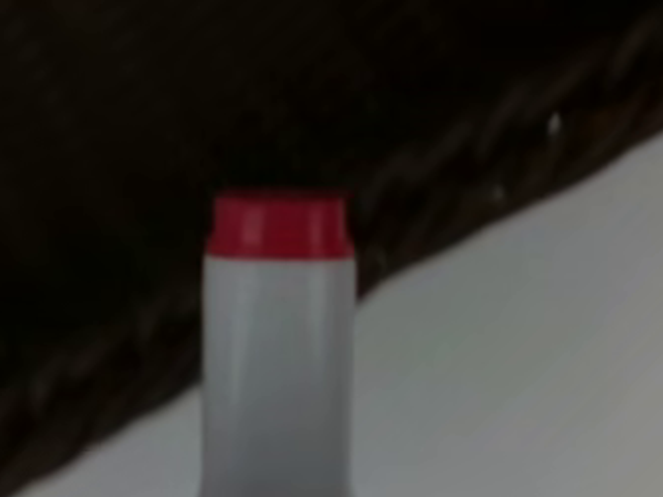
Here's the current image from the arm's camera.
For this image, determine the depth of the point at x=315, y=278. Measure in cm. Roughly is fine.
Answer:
Approximately 11 cm.
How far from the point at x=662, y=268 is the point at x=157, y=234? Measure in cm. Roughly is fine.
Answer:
Best guess: 12 cm.
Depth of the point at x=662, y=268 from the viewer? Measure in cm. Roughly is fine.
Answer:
I'd say 28 cm.
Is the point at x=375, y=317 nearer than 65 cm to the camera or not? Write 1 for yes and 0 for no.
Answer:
1
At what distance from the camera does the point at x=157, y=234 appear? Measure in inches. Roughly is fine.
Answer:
Close to 11 in.
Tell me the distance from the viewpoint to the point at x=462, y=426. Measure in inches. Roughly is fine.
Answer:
Its depth is about 11 in.
